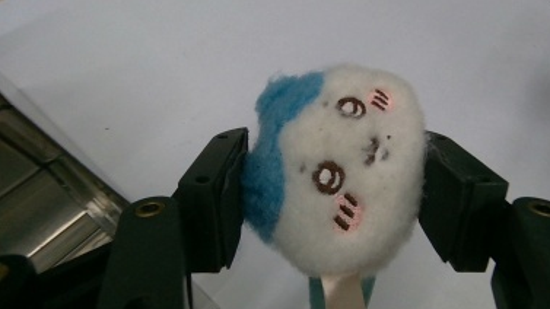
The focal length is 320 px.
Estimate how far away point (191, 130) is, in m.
0.20
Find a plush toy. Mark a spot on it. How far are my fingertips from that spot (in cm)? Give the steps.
Where the fingertips would meet: pixel (336, 155), depth ≈ 11.2 cm
Plush toy: pixel (331, 181), depth ≈ 6.9 cm
Ahead = object depth - fingertip depth = 6.9 - 11.2 = -4.3 cm
Right of the fingertips ≈ -0.5 cm
Down from the fingertips ≈ 0.5 cm
Distance = √(ahead² + right² + down²) = √((-4.3)² + (-0.5)² + 0.5²) = 4.4 cm
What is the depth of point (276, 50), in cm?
24.7
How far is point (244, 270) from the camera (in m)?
0.17
